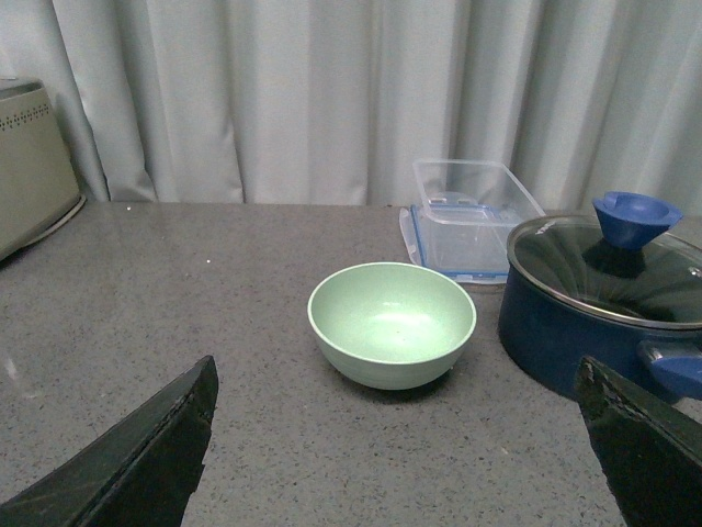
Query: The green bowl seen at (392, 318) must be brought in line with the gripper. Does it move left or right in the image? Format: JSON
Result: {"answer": "left"}
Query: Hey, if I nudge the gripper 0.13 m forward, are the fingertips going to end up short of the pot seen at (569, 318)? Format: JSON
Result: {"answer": true}
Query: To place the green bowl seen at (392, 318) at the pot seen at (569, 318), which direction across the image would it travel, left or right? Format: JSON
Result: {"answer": "right"}
